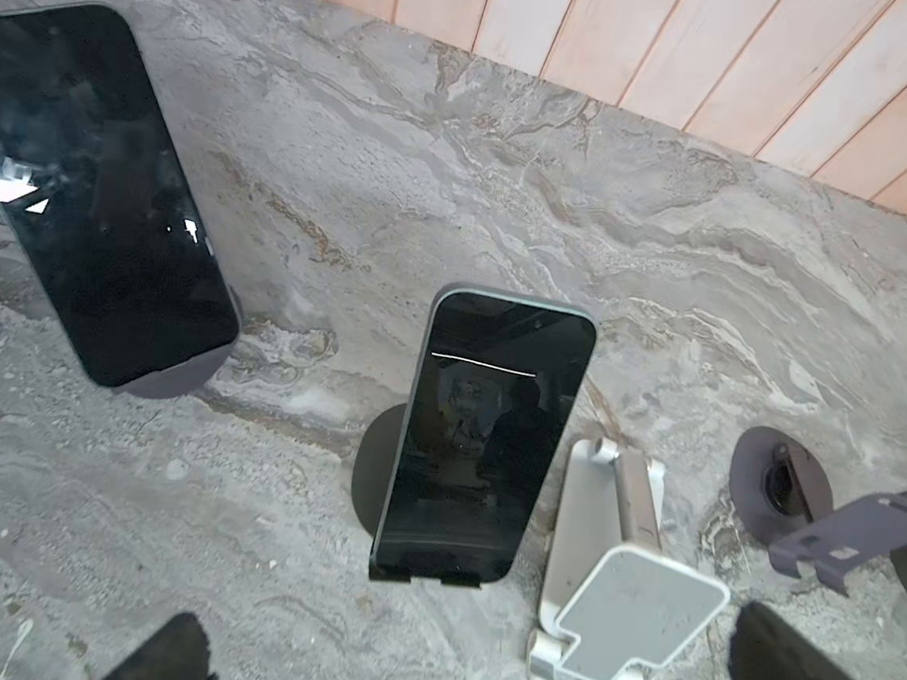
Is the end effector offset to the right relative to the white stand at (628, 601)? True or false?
false
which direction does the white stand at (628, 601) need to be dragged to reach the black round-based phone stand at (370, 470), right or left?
left
